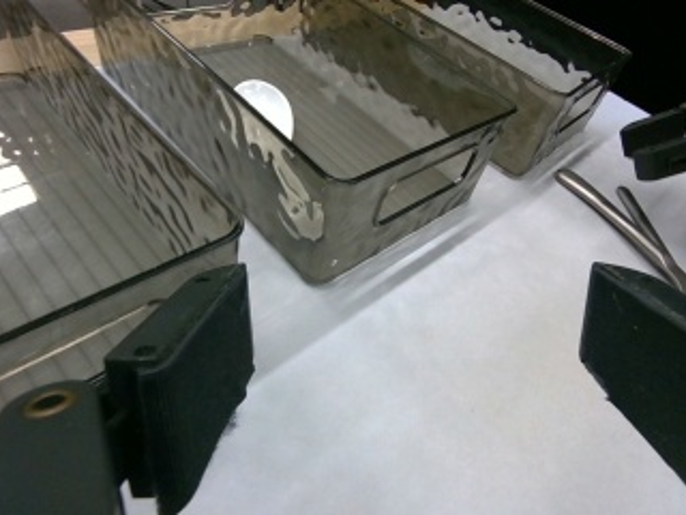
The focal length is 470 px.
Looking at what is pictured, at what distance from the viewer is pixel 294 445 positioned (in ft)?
0.661

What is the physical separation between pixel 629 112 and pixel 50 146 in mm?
533

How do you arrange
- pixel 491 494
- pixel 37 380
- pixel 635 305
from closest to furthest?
pixel 635 305 < pixel 37 380 < pixel 491 494

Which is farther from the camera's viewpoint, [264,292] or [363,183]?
[264,292]

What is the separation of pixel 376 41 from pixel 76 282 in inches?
10.07

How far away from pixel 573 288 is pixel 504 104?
0.127 meters

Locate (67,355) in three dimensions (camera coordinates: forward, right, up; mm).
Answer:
(157, -88, -31)

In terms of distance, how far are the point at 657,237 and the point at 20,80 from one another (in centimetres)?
47.0

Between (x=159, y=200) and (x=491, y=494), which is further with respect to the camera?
(x=159, y=200)

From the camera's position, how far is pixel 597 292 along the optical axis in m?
0.090

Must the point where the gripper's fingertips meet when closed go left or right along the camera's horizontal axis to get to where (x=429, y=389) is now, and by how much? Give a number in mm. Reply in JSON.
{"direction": "right", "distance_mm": 24}

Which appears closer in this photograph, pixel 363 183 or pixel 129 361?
pixel 129 361

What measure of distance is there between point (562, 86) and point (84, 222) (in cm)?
42.4

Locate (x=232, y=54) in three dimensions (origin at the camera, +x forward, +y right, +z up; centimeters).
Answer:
(40.5, -9.3, 17.3)

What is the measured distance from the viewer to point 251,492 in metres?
0.187

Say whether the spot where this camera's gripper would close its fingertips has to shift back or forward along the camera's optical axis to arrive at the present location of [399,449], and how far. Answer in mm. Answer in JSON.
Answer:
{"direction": "forward", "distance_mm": 95}

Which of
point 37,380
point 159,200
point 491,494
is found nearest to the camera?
point 37,380

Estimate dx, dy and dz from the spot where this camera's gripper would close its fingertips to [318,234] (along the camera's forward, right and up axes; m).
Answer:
(0.115, -0.031, 0.018)

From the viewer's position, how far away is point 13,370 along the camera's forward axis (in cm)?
14.5

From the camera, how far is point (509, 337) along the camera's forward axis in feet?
0.846

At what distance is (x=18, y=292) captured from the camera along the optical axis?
22.6 centimetres

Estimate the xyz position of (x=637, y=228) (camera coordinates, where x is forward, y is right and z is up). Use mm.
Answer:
(334, 224, 22)

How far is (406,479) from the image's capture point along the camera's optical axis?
0.199 m

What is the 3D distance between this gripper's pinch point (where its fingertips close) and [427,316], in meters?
0.152

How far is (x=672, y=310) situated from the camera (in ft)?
0.238

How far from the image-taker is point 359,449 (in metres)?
0.205

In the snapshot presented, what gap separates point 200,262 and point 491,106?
0.707 ft
